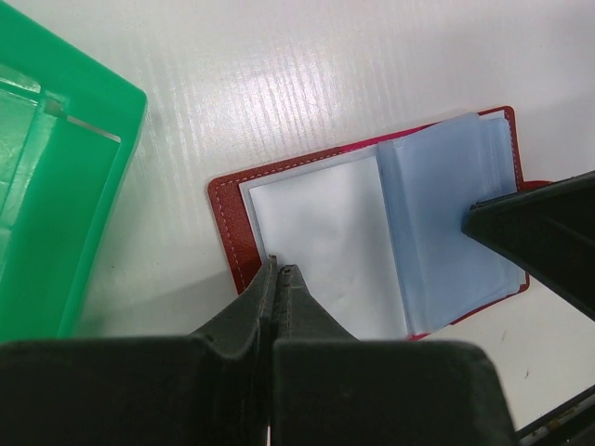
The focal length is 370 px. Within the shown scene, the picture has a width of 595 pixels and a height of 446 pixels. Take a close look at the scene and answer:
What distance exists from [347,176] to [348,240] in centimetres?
2.8

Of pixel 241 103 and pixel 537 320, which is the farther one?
pixel 537 320

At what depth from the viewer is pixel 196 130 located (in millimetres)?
138

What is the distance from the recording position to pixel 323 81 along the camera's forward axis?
153 mm

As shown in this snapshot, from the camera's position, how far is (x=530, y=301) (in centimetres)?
21.4

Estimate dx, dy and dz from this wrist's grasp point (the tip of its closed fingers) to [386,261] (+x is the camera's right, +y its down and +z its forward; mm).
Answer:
(47, -3, 22)

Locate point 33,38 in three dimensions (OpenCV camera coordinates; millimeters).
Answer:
(-54, -38, 73)

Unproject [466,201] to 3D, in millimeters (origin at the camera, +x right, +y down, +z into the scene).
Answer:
(82, -13, 179)

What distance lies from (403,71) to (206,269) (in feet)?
0.407

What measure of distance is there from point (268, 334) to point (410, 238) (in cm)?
11.2

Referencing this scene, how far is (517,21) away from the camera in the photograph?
0.605 feet

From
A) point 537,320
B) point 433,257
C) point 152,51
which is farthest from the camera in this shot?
point 537,320

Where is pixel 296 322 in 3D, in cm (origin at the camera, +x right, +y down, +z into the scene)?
(-0.1, 2.2, 8.5)

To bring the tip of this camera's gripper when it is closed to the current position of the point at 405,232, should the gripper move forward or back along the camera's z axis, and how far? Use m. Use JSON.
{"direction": "forward", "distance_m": 0.022}

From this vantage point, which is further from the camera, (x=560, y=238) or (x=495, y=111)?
(x=495, y=111)

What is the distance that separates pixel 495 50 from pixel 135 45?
0.168 meters

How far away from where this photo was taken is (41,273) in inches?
3.61

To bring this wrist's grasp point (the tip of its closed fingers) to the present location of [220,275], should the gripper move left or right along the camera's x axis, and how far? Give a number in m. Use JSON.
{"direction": "left", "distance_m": 0.026}

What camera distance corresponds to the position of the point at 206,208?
143 millimetres

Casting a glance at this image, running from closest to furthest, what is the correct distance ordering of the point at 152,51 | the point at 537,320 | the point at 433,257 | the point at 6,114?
the point at 6,114
the point at 152,51
the point at 433,257
the point at 537,320

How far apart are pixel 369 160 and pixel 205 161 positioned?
0.071 m

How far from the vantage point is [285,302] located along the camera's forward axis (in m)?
0.100

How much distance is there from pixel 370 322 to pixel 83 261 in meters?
0.124

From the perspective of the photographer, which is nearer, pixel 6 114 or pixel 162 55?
pixel 6 114

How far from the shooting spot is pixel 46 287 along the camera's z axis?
94 millimetres

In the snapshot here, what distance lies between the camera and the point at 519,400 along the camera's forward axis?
221 mm

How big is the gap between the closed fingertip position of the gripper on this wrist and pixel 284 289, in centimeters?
3.8
